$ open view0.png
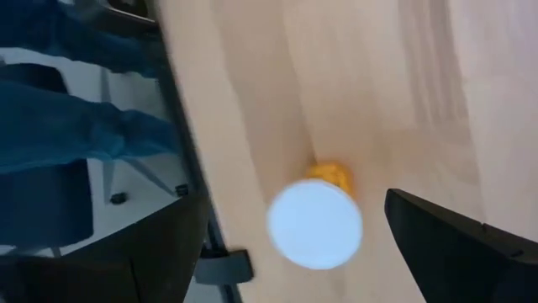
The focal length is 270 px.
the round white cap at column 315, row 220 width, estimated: 1.8 inches.
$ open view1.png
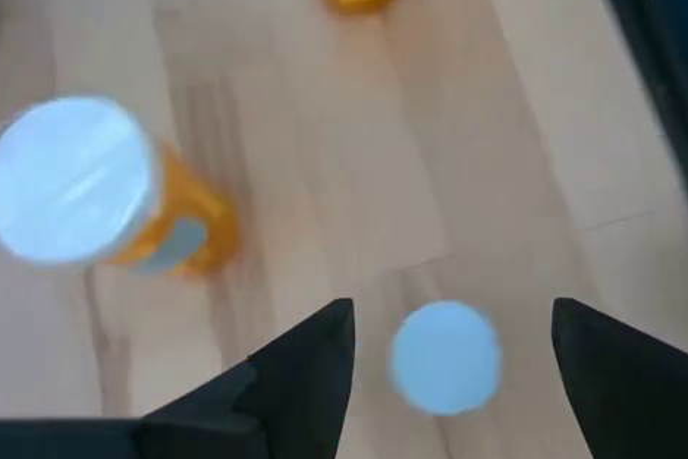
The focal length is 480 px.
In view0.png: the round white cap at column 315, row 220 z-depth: 5.3 inches.
